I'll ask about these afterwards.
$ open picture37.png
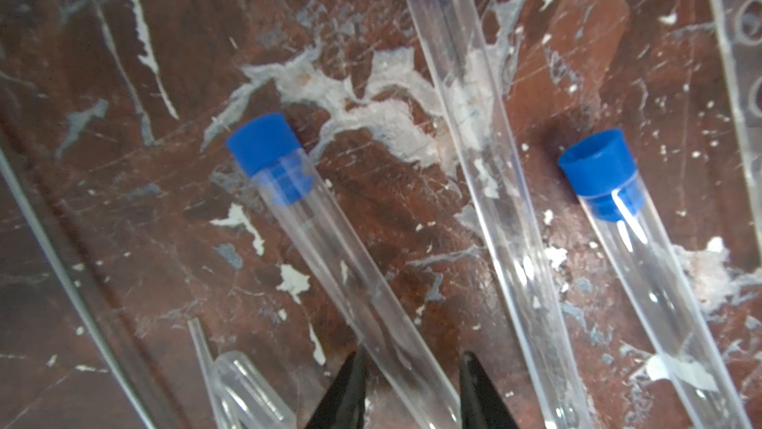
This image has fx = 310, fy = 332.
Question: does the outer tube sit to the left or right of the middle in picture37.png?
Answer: Right

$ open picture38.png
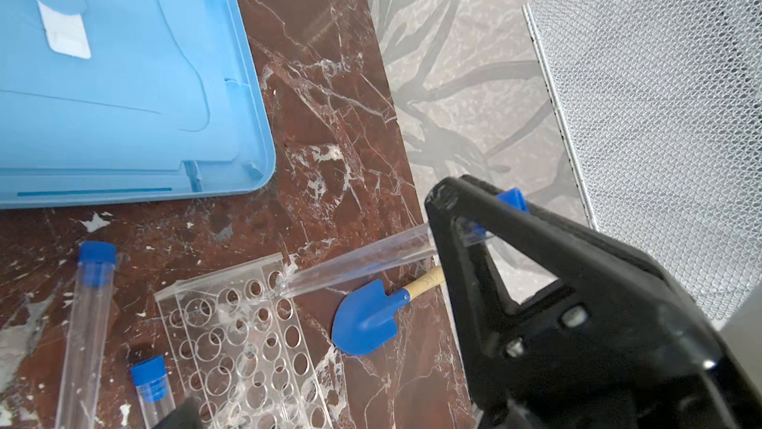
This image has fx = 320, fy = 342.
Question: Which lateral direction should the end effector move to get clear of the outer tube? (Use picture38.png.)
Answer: Right

